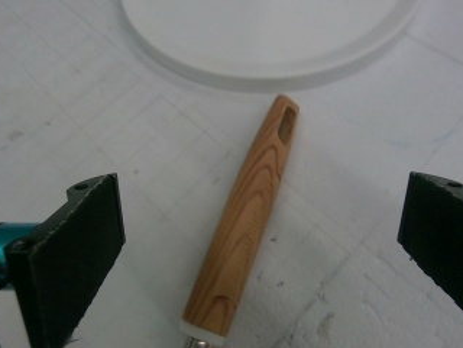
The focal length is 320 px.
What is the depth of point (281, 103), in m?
0.160
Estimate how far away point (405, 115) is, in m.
0.169
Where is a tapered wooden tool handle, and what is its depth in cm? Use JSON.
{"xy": [209, 315], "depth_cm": 11.9}
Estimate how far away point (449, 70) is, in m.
0.179
